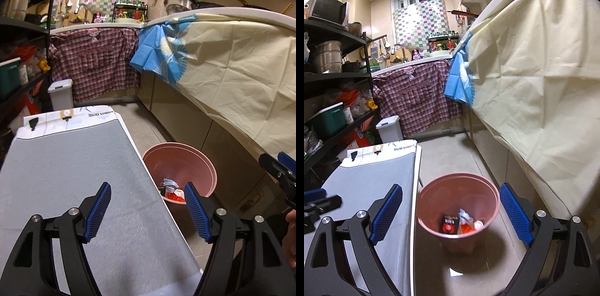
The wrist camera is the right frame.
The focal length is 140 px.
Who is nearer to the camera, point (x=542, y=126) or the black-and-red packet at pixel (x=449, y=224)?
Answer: point (x=542, y=126)
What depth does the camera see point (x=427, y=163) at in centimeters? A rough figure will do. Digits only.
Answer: 108
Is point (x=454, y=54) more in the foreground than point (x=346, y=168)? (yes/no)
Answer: No
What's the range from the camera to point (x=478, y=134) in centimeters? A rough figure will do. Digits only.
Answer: 86
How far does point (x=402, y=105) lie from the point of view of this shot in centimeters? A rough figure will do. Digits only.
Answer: 123
